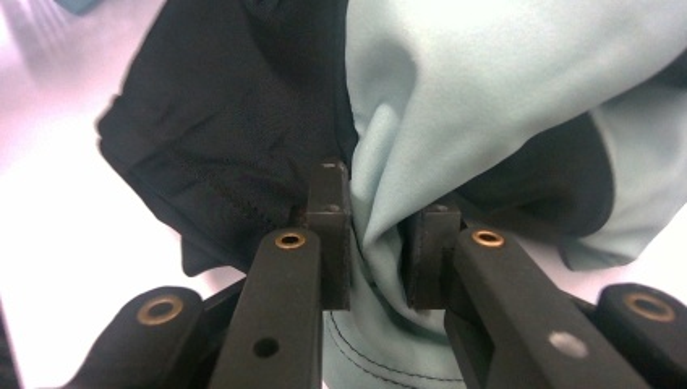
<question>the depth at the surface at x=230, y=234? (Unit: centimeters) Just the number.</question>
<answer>12.2</answer>
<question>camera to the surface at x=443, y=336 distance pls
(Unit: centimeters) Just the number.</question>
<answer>9.2</answer>
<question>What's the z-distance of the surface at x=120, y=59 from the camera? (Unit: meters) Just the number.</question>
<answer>0.211</answer>
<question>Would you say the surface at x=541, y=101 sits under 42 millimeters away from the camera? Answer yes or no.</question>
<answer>no</answer>
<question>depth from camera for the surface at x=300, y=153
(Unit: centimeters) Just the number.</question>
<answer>12.4</answer>
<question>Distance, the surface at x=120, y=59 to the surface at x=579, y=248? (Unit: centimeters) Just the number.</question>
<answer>25.0</answer>
